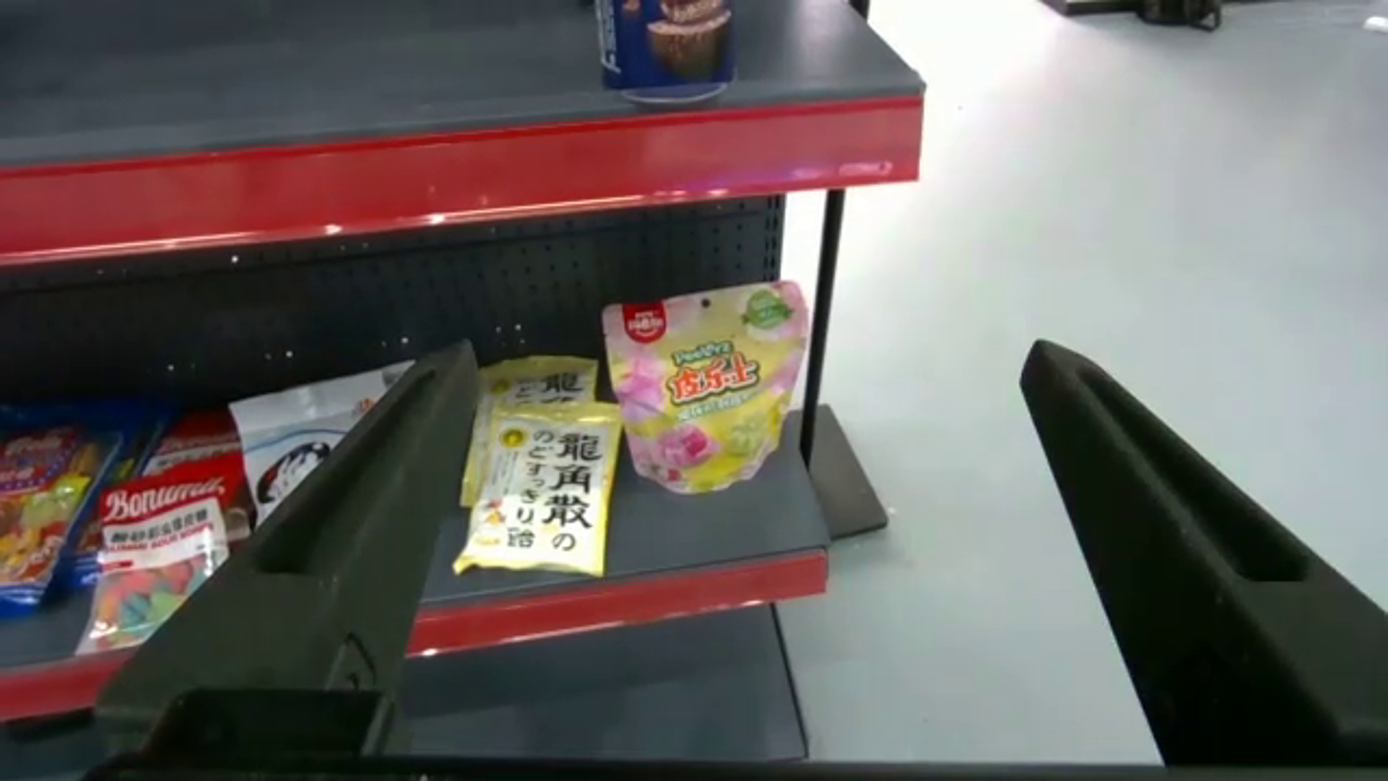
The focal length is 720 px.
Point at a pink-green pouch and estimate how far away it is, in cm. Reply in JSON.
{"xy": [708, 413], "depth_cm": 64.3}
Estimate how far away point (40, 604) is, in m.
0.62
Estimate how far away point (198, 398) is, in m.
0.79
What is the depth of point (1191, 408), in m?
1.52
